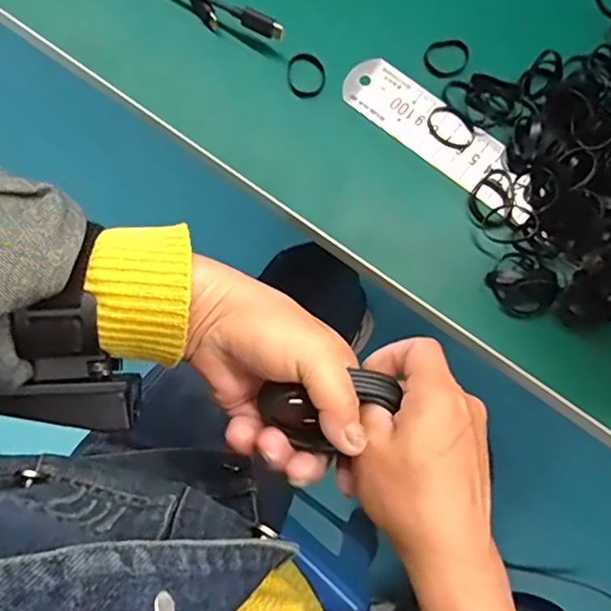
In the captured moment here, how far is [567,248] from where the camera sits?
0.301 m

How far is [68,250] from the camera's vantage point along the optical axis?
246 millimetres

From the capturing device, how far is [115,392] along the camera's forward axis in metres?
0.284

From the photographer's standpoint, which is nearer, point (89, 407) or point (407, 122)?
point (89, 407)

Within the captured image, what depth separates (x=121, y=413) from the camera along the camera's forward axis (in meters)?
0.285

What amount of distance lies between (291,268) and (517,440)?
0.645 m

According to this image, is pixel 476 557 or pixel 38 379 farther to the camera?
pixel 38 379

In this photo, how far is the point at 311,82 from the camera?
34.5cm

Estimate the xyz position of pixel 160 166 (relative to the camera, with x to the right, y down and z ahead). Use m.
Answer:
(-0.367, -0.353, 1.453)

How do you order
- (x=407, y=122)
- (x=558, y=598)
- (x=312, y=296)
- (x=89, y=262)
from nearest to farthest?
(x=89, y=262) → (x=407, y=122) → (x=312, y=296) → (x=558, y=598)

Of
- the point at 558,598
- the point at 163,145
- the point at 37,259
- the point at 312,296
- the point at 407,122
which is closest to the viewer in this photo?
the point at 37,259

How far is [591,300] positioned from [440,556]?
153 millimetres

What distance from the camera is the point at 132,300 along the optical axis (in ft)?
0.860

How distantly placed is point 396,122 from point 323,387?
175 millimetres

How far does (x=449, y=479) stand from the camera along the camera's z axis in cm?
25.5

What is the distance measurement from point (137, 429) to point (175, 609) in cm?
29.8

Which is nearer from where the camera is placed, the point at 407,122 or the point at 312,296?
the point at 407,122

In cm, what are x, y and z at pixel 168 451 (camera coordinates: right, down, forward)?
(-10.5, 11.2, 44.3)

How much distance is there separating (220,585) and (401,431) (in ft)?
0.350

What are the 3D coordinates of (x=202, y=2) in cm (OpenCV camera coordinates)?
(-6.3, -18.5, 34.9)

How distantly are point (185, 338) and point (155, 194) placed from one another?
1.271 metres

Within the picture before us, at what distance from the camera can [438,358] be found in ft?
0.945

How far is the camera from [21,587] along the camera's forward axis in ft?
0.446
